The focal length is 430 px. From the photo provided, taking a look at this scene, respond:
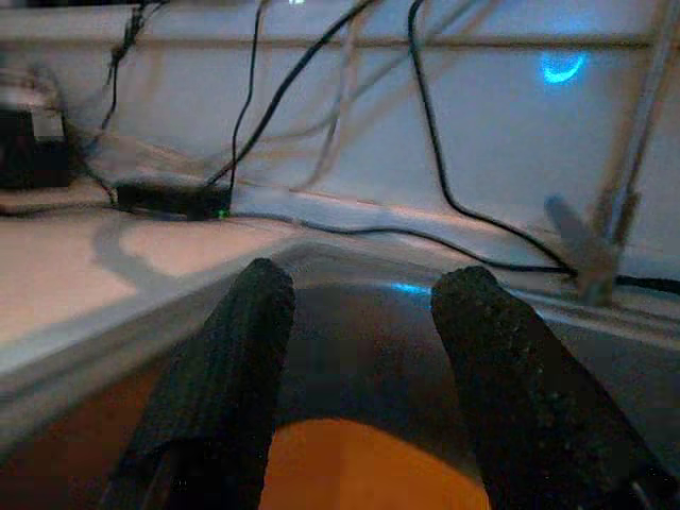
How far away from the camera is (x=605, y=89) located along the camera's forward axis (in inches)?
12.81

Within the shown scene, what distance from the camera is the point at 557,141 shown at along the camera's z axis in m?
0.35

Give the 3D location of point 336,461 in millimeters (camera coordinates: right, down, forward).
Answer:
(-1, 148, 304)

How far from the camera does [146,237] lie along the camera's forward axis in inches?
16.37

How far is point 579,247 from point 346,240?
21.0 centimetres

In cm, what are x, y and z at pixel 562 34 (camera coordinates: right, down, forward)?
(17.6, -17.2, 32.9)

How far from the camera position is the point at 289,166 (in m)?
0.47

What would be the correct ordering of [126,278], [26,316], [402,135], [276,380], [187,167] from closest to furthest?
[276,380]
[26,316]
[126,278]
[402,135]
[187,167]

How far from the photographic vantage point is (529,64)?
1.127 ft

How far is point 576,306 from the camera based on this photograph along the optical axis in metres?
0.32

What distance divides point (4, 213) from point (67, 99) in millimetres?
245

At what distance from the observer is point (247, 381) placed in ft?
0.22

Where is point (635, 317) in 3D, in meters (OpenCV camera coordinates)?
(0.221, 0.046, 0.312)

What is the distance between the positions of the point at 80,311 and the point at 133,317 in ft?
0.11

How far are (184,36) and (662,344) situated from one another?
1.762ft

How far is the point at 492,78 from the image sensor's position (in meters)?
0.36

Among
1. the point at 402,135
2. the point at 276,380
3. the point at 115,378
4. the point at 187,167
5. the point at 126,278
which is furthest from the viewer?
the point at 187,167

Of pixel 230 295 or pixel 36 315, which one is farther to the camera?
pixel 36 315

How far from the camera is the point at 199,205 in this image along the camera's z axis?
485 millimetres

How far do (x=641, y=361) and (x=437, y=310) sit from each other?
0.903 ft

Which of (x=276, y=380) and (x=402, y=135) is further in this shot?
(x=402, y=135)

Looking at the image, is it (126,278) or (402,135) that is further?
(402,135)

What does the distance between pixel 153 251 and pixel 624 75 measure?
0.41 metres
